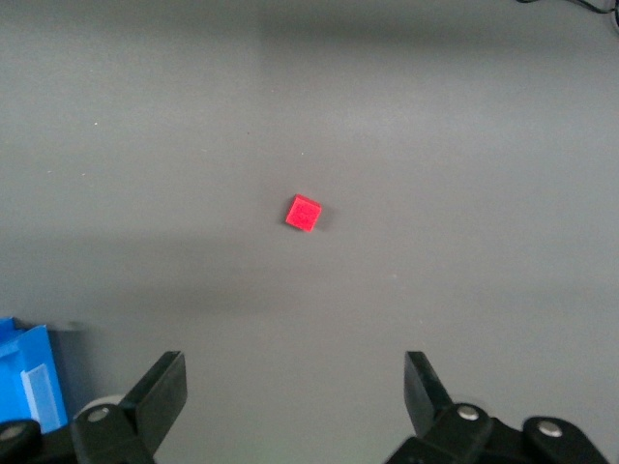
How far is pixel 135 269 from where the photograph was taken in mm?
529

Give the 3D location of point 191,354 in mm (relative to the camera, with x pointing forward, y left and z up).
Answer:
(560, 182, -182)

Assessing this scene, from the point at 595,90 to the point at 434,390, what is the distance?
0.580 meters

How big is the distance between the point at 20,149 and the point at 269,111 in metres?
0.331

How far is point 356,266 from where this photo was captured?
0.546 meters

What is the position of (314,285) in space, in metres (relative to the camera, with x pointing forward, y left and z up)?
(0.548, -0.004, -0.076)

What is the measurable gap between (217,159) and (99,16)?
22.2 centimetres

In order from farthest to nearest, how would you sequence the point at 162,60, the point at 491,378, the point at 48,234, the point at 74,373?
1. the point at 491,378
2. the point at 74,373
3. the point at 48,234
4. the point at 162,60

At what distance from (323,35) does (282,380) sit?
496 millimetres

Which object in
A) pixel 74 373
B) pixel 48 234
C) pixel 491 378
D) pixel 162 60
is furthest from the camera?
pixel 491 378

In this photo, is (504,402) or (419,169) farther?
(504,402)

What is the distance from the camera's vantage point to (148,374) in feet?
0.425

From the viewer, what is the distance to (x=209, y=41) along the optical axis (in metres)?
0.471

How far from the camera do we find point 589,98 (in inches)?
20.12

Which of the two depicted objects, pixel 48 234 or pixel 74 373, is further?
pixel 74 373

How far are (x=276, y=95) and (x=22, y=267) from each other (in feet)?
1.400

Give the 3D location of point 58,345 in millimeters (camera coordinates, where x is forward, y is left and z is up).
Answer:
(545, 373, -165)

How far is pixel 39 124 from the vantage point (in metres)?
0.482

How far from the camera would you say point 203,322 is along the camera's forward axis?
55.1 cm

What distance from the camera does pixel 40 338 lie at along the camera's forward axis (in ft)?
1.643

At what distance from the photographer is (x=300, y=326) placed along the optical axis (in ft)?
1.839

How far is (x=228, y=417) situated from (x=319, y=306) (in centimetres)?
23.3
